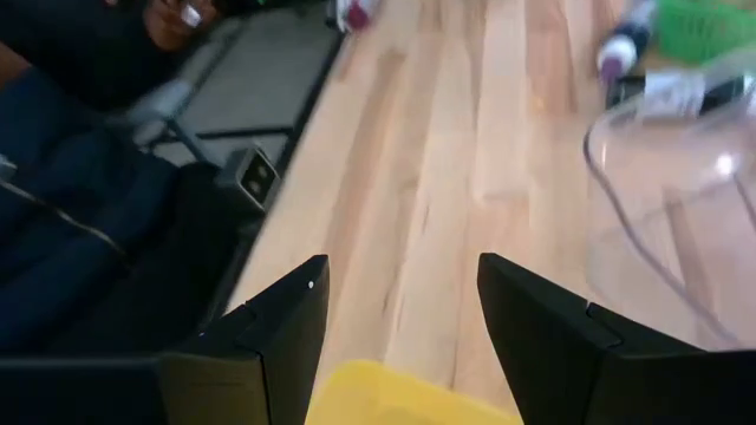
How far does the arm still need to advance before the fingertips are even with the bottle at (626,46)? That'd be 10.2 inches.
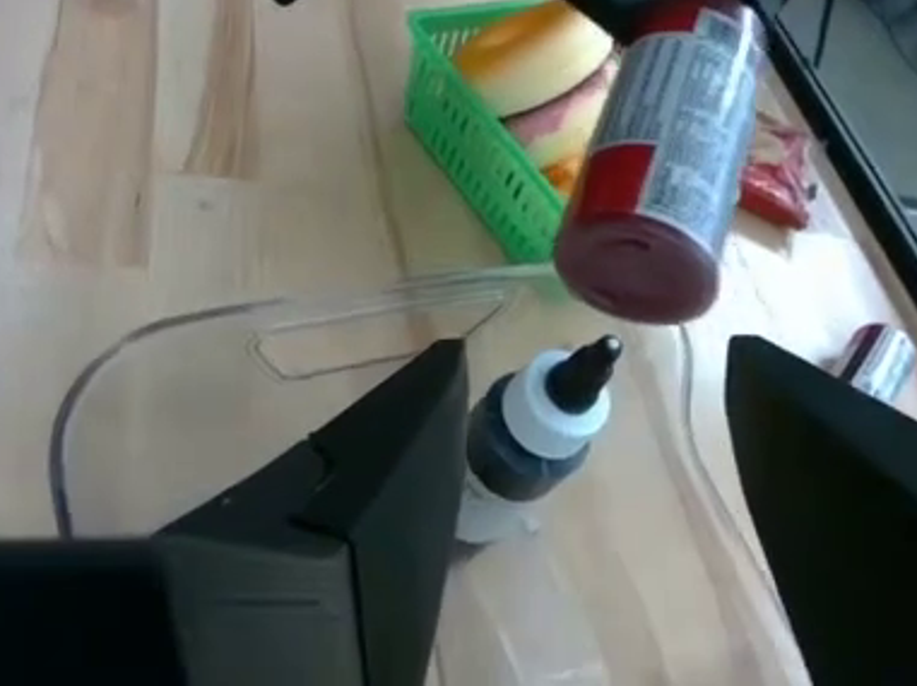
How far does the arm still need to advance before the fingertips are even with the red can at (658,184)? That'd be 2.0 inches.
